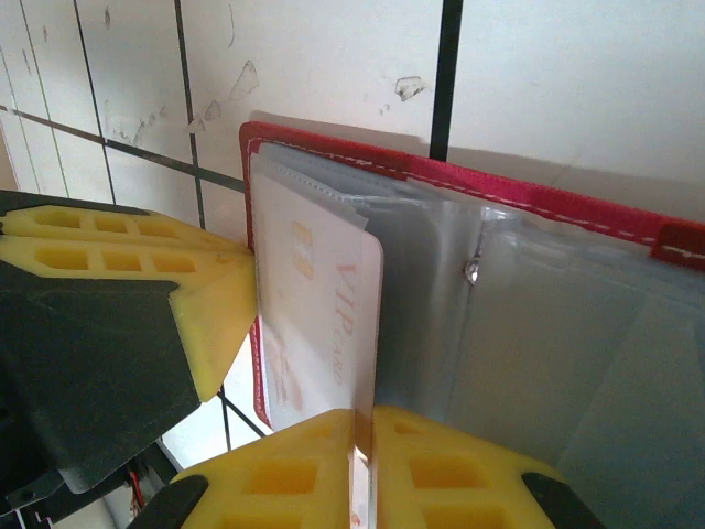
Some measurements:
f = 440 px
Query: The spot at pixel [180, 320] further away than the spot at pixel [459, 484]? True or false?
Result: True
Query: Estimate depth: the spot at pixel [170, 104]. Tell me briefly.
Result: 15.4 cm, roughly.
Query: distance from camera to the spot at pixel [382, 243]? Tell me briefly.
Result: Around 8.1 cm.
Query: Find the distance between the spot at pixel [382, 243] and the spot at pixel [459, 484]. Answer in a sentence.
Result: It comes to 4.3 cm.
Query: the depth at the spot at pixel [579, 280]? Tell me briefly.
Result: Somewhere near 6.4 cm.
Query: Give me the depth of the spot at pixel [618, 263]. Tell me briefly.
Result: Somewhere near 6.1 cm.
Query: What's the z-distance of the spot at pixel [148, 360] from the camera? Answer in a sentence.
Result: Its depth is about 9.8 cm.
